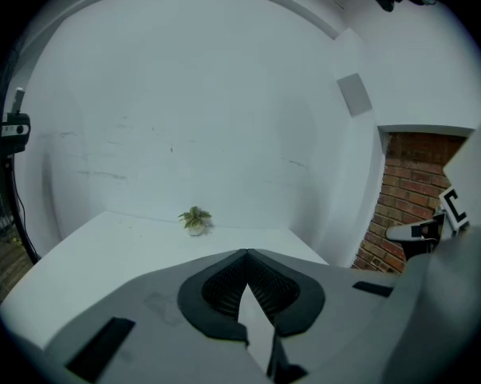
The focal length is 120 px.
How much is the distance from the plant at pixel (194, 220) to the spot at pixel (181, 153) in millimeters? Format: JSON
{"result_mm": 211}
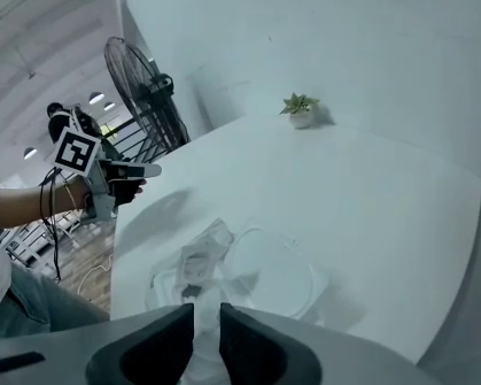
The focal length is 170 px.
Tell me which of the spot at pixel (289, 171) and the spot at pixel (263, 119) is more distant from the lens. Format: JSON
{"result": "spot at pixel (263, 119)"}
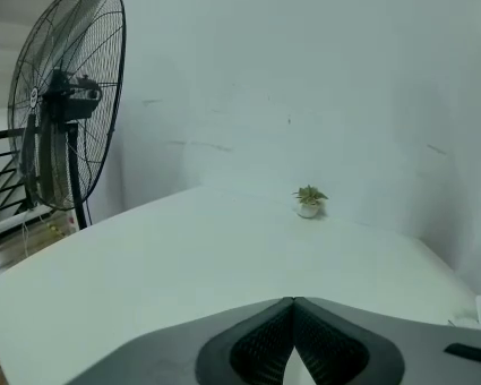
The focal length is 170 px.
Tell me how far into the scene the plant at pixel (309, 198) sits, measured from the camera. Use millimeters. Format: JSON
{"result_mm": 412}
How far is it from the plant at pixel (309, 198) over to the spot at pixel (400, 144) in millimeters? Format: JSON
{"result_mm": 320}
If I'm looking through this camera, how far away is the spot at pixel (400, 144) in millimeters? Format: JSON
{"result_mm": 348}
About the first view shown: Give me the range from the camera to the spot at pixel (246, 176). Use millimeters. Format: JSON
{"result_mm": 419}
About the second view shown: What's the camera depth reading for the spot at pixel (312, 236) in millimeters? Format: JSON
{"result_mm": 190}
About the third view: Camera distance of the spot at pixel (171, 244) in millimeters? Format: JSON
{"result_mm": 257}
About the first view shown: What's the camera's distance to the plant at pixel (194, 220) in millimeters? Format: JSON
{"result_mm": 340}
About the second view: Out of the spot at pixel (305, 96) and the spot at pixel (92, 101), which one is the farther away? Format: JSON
{"result": "spot at pixel (92, 101)"}
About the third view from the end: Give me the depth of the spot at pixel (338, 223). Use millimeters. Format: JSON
{"result_mm": 541}
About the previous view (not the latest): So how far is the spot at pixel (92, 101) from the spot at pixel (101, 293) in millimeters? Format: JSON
{"result_mm": 4672}
